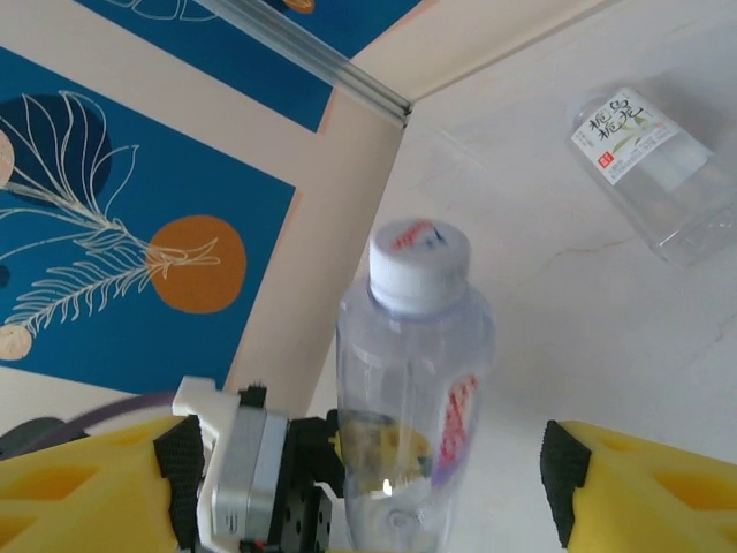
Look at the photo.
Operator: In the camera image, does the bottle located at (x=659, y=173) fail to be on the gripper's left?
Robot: yes
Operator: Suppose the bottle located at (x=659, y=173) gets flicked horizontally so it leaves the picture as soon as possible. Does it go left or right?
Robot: right
